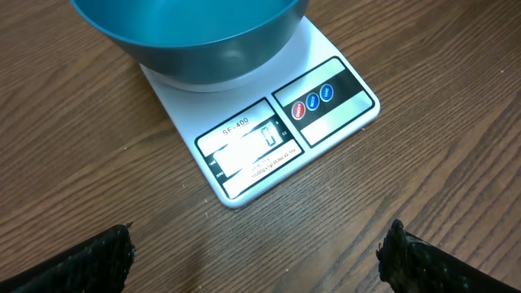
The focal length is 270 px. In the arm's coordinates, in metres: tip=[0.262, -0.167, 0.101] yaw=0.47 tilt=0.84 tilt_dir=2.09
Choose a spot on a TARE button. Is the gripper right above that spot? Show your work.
TARE button: pixel (312, 100)
Going straight down, the gripper lands at: (267, 247)
Gap right in the picture ≈ 0.037 m
Gap up in the picture ≈ 0.112 m
Picture right, in the arm's axes = (cos(yaw), sin(yaw)) = (cos(0.47), sin(0.47)) = (0.892, 0.453)
Picture up, in the arm's axes = (-sin(yaw), cos(yaw)) = (-0.453, 0.892)
Move = gap right × picture right + gap up × picture up = 0.037 × (0.892, 0.453) + 0.112 × (-0.453, 0.892) = (-0.018, 0.117) m
Target = tip + move = (0.262, -0.167) + (-0.018, 0.117) = (0.244, -0.050) m
Length of the move = √((-0.018)² + 0.117²) = 0.118 m
Lined up (within 0.02 m)? 0.118 ≥ 0.02, so no
